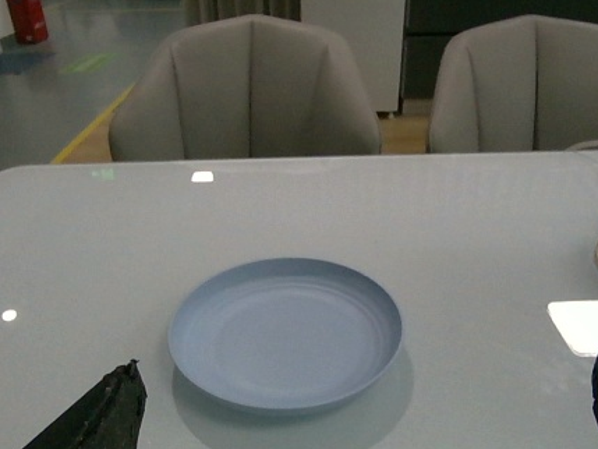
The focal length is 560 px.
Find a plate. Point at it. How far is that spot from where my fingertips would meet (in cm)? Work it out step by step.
Where the fingertips would meet: pixel (350, 356), depth ≈ 10.2 cm
Plate: pixel (278, 336), depth ≈ 49.1 cm
Ahead = object depth - fingertip depth = 49.1 - 10.2 = 38.9 cm
Right of the fingertips ≈ -3.0 cm
Down from the fingertips ≈ 6.4 cm
Straight-line distance = sqrt(ahead^2 + right^2 + down^2) = sqrt(38.9^2 + (-3.0)^2 + 6.4^2) = 39.5 cm
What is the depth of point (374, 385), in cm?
42.3
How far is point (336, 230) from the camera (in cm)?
66.8
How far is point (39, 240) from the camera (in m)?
0.67
